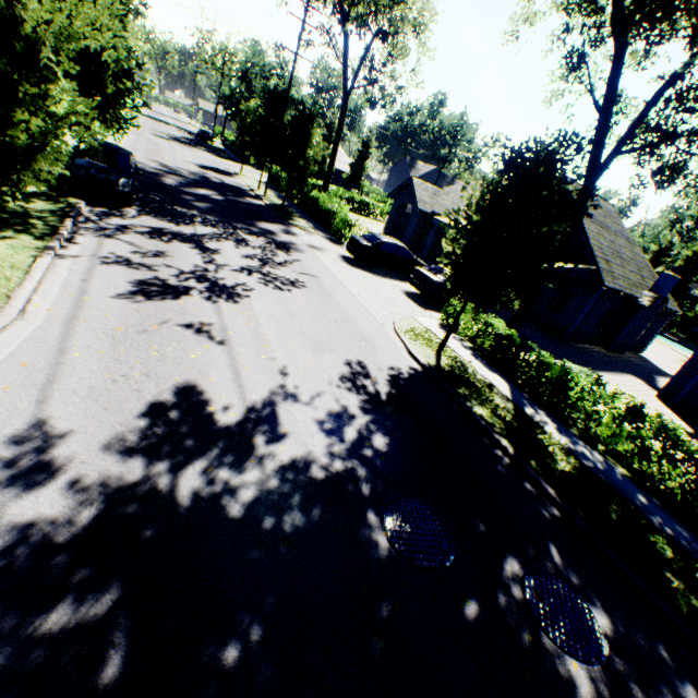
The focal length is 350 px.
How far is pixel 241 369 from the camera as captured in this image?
688cm

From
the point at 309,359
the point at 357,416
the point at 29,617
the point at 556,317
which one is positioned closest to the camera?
the point at 29,617

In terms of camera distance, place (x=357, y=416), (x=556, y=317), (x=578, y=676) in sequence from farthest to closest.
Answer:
1. (x=556, y=317)
2. (x=357, y=416)
3. (x=578, y=676)

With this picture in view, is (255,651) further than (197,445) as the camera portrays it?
No

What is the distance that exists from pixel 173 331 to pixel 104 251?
420 cm

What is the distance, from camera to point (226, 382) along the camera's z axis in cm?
636

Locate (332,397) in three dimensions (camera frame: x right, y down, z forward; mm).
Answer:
(-345, 991, 7125)

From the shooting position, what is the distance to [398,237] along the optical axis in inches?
1235

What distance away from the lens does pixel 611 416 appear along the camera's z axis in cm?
901

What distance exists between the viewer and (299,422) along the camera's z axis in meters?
6.11

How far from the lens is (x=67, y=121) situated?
5.56 meters

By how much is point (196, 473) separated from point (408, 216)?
30351mm

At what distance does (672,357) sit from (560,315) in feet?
58.4

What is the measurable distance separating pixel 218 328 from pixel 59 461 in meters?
4.24

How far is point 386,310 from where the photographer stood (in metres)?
13.2

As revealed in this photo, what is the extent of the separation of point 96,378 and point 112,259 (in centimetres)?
519

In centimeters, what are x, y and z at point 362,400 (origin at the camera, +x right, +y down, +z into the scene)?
(29, 110, 742)

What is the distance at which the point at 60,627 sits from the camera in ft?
9.50

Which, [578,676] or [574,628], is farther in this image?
[574,628]

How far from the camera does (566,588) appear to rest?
16.6ft

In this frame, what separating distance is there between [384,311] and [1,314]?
10125mm

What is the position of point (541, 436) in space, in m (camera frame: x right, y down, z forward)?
(4.75, 2.17, 8.61)

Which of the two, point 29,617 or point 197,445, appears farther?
point 197,445
